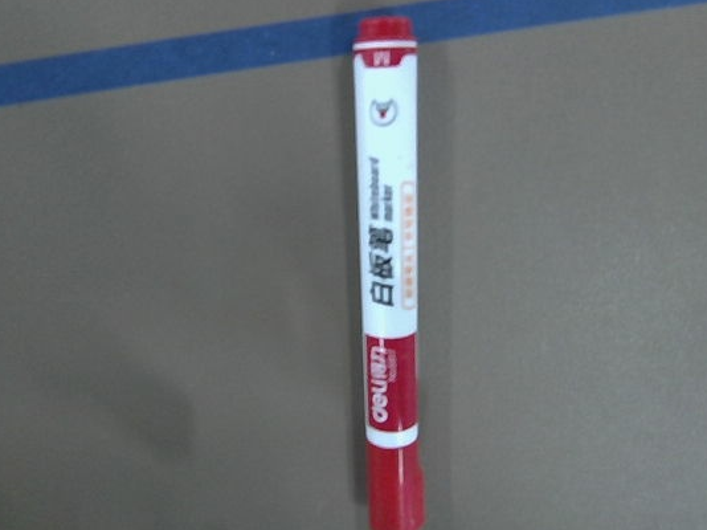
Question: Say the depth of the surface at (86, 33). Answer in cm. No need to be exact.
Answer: 15 cm.

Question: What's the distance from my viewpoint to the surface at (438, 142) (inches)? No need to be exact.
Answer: 6 in.

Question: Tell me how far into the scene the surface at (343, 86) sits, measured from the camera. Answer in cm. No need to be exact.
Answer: 16 cm.

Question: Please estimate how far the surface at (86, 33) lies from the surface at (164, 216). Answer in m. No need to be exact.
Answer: 0.05 m.

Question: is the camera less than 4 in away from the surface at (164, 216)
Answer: Nope.

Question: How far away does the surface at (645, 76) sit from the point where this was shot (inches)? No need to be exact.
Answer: 6 in.

